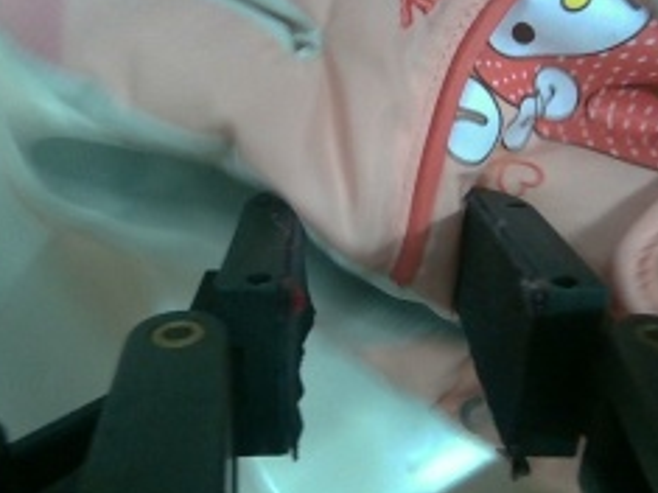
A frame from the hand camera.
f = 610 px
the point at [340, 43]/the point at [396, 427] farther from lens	The point at [396, 427].
